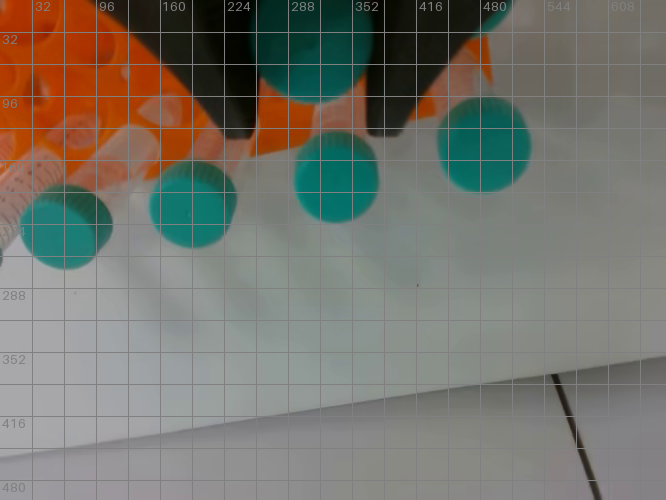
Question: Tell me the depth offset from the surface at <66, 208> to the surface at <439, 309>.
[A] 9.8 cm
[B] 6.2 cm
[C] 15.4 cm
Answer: C

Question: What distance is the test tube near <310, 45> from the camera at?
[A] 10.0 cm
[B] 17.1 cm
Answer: A

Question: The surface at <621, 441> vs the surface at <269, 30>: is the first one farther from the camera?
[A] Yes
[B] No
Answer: A

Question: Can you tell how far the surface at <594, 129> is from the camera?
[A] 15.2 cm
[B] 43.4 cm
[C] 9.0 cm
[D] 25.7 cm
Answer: D

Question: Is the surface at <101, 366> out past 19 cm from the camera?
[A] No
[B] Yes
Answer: B

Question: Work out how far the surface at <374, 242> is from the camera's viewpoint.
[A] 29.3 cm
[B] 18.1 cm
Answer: A

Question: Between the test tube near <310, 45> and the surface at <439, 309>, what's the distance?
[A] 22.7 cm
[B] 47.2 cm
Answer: A

